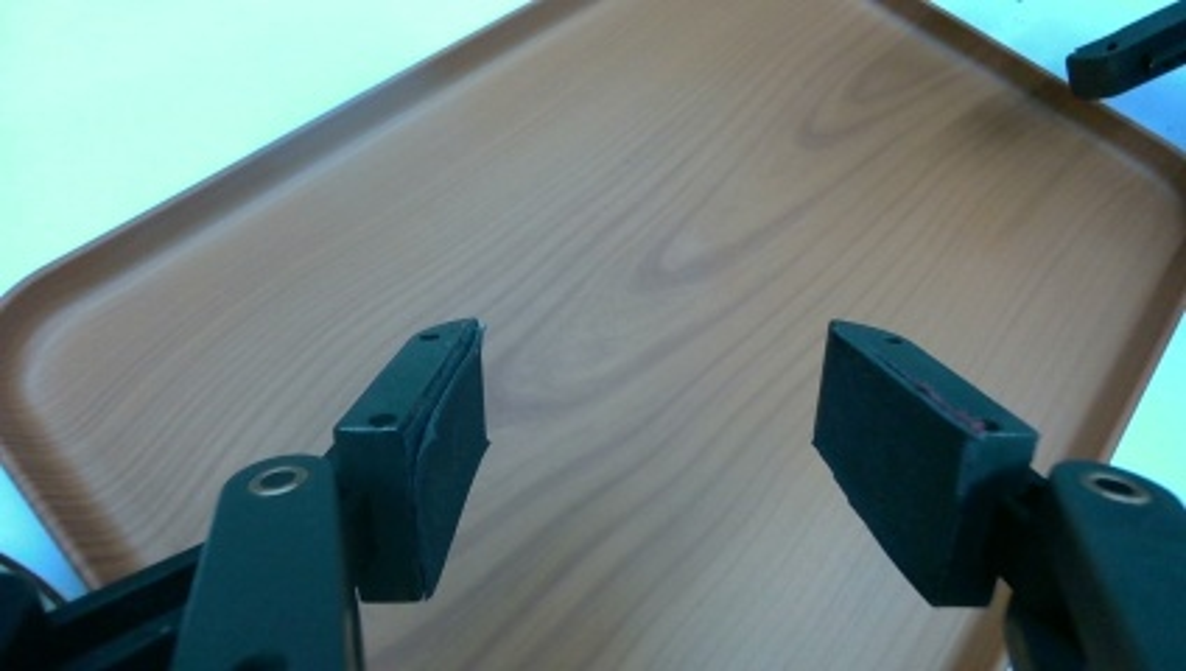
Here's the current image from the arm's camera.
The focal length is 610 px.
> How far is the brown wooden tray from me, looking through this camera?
About 22.1 centimetres.
